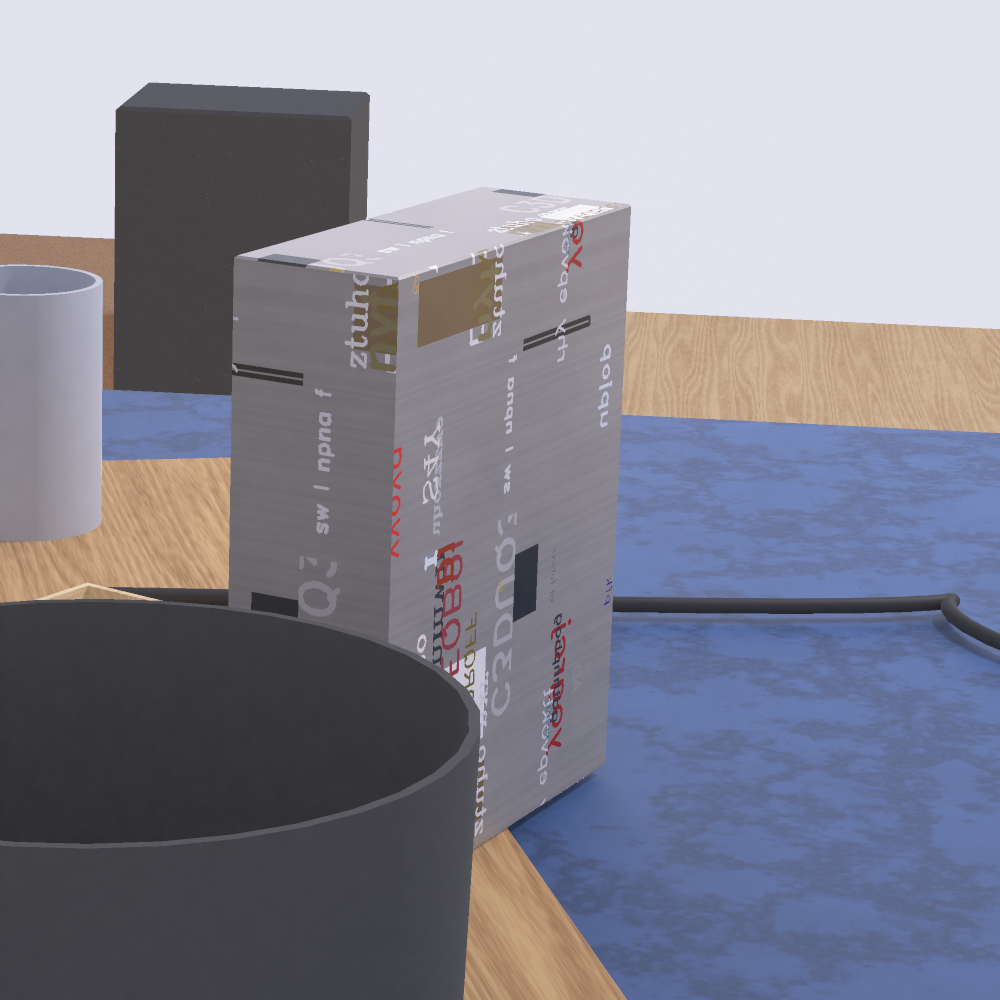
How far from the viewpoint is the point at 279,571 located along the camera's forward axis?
3.381 feet

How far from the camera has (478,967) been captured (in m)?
1.000

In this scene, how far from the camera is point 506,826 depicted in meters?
1.114

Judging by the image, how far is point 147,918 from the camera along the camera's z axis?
772mm

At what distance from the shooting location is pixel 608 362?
1.132 meters

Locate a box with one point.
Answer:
(445, 458)

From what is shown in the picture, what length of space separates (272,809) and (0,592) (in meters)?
0.428

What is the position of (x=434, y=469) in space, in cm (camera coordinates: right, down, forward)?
(-2.0, -0.9, 102.8)

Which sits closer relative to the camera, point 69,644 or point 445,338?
point 69,644

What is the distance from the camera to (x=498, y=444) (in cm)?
106.6

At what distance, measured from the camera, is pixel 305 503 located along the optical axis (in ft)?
3.350

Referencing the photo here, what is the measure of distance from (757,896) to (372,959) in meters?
0.286

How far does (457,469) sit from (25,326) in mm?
418

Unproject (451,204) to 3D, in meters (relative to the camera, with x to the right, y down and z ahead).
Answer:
(-0.016, -0.099, 1.116)

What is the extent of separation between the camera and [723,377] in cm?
530.8

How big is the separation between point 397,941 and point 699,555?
2.168ft

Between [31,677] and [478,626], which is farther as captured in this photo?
[478,626]

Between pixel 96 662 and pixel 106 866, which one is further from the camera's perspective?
pixel 96 662
